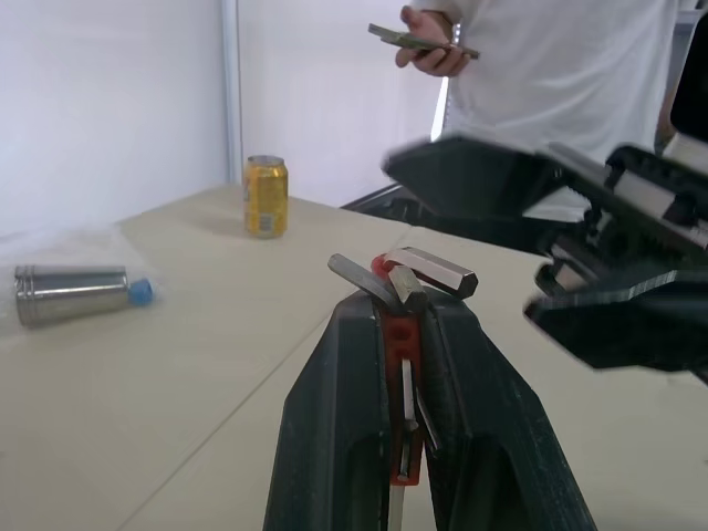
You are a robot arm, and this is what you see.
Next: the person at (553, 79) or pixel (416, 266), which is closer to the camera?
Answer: Pretty sure it's pixel (416, 266).
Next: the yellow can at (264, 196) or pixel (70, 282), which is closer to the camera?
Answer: Pretty sure it's pixel (70, 282).
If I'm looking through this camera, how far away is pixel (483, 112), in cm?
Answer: It's roughly 86.3 cm from the lens.
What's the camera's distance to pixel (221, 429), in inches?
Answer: The depth is 13.0 in.
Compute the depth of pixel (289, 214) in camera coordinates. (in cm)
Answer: 76.1 cm.
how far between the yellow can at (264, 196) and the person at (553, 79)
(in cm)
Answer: They're about 59.1 cm apart.
